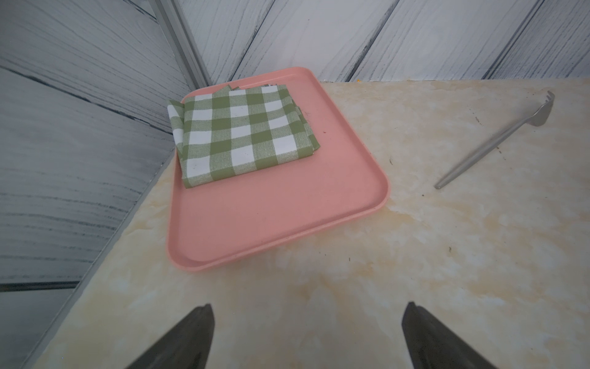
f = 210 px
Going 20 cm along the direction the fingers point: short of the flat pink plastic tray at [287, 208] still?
No.
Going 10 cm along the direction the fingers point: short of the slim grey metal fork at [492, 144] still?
Yes.
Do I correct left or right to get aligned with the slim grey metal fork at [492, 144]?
Right.
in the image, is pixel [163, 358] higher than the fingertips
No.
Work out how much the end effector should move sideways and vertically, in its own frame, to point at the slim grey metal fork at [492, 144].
Right 0.221 m, then up 0.028 m.
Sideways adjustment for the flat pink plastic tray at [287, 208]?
Left 0.013 m.
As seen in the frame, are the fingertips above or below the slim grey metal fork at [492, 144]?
Below.
